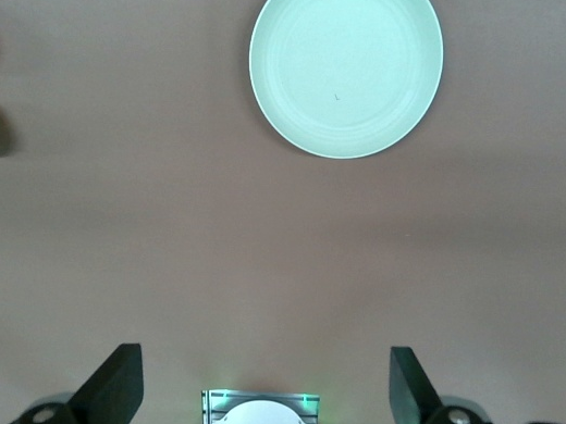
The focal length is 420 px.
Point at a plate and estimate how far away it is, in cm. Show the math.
Pixel: (346, 46)
Endpoints: (249, 57), (442, 57)
Span in pixels = 442 − 249 = 193 px
Physical span ≈ 22.5 cm
Depth = focal length × physical span / span in pixels = 420 × 22.5 / 193 = 49.0 cm
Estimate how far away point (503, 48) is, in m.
0.503
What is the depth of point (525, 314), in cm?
63.5
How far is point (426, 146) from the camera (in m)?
0.545
